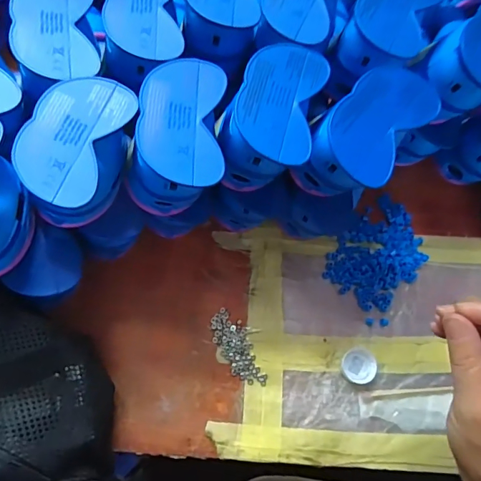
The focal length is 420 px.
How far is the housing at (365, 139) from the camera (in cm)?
32.9
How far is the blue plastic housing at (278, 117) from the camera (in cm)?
32.9
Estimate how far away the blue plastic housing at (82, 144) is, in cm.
30.7
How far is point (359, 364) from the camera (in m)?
0.372
